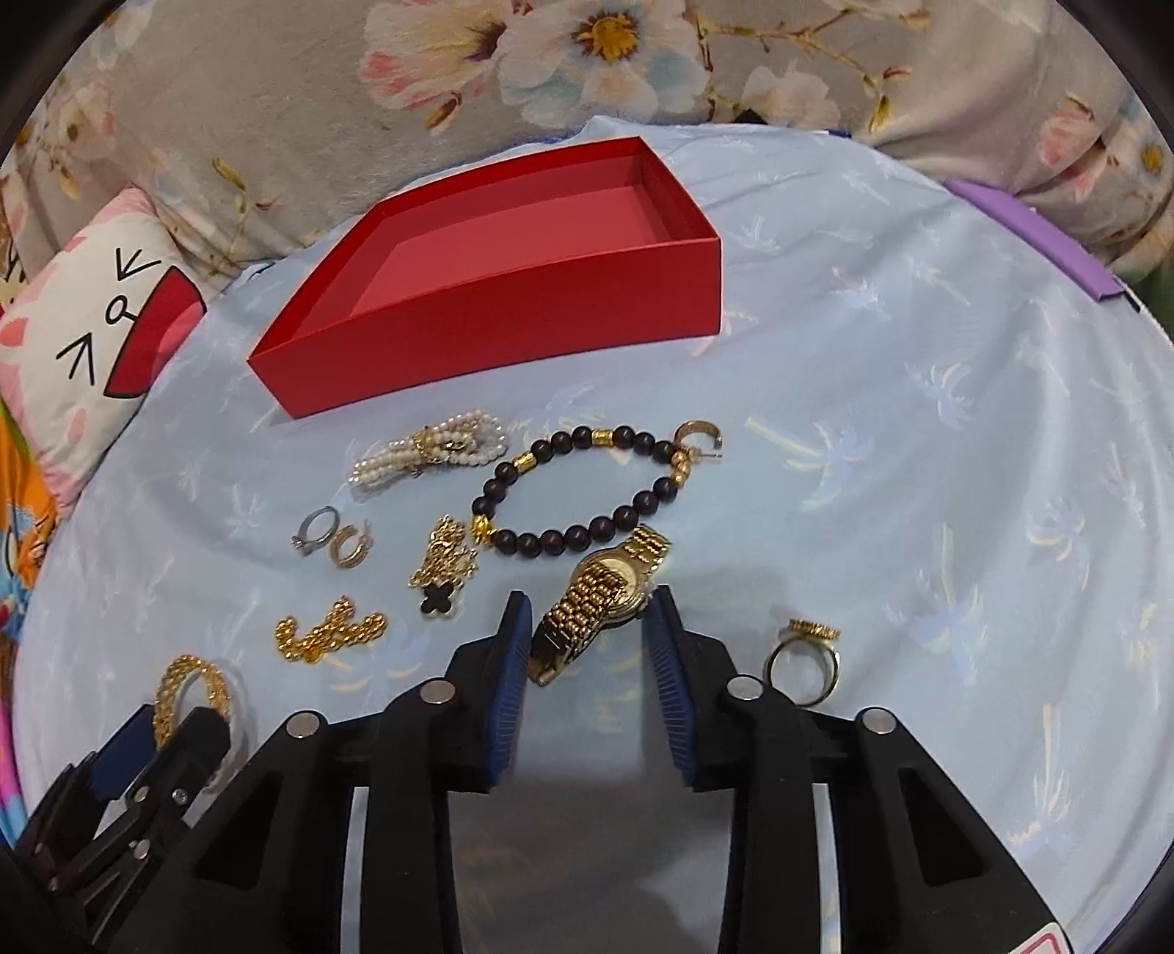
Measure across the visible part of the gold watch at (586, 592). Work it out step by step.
Physical span ≈ 1.9 cm
Endpoints: (572, 573), (613, 627)
Span in the image = √((613 − 572)² + (627 − 573)²) = 68 px
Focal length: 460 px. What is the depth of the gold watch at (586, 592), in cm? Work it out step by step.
Depth = focal length × physical span ÷ span in the image = 460 × 1.9 ÷ 68 = 12.9 cm
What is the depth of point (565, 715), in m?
0.113
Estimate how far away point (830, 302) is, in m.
0.198
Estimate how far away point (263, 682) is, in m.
0.129
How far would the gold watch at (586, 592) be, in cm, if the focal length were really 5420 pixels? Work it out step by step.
Depth = focal length × physical span ÷ span in the image = 5420 × 1.9 ÷ 68 = 151.4 cm
